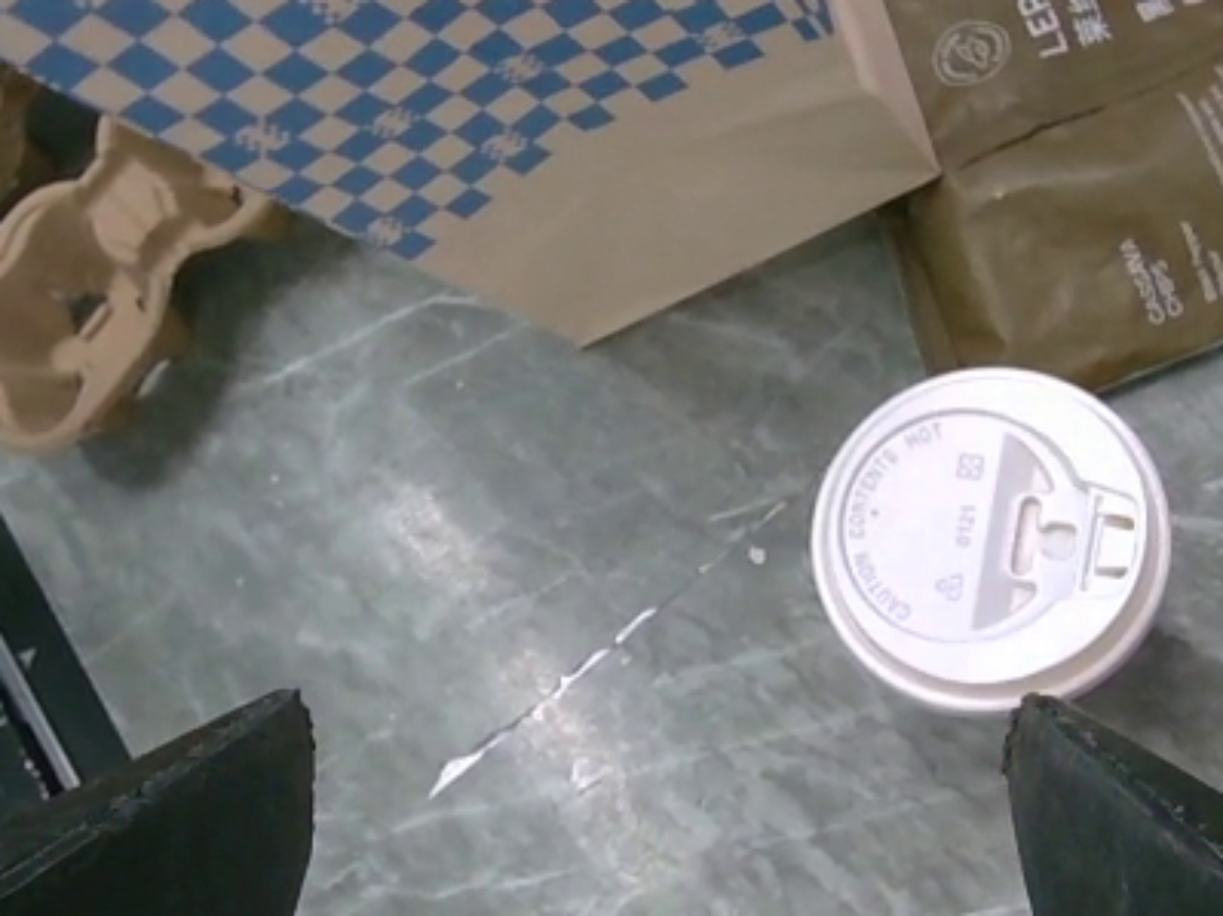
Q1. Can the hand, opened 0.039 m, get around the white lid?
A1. no

